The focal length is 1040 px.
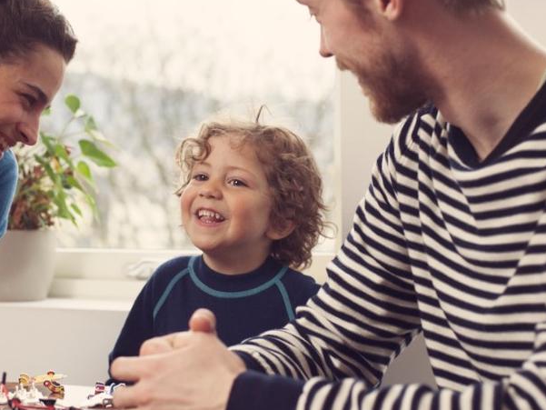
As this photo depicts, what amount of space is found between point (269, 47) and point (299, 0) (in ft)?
4.65

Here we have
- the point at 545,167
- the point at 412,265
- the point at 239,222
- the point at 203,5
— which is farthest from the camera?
the point at 203,5

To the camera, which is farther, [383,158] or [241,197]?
[241,197]

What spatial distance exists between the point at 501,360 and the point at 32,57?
95 centimetres

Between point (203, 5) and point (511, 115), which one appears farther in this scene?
point (203, 5)

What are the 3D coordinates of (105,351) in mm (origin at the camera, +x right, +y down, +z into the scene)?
(-383, 335, 2387)

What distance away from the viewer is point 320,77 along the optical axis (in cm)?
261

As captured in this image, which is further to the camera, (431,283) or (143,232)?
(143,232)

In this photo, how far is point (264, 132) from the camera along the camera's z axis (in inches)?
90.3

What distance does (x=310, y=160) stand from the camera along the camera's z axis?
2326mm

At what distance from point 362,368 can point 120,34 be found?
162 centimetres

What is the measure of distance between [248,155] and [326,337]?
94 cm

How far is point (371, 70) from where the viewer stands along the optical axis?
48.7 inches

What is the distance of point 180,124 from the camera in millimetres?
2732

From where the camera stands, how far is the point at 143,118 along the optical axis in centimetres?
276

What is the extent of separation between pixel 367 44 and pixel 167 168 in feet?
5.18

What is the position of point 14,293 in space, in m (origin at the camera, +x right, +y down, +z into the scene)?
(-0.64, 0.22, 2.54)

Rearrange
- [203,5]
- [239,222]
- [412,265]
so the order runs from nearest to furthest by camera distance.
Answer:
[412,265] → [239,222] → [203,5]

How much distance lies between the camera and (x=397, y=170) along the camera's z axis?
4.41 ft

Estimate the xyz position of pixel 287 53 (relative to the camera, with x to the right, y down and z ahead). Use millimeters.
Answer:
(37, -386, 2647)

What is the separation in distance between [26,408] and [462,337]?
510 mm

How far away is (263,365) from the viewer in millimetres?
1253

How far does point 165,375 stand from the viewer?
3.53 feet
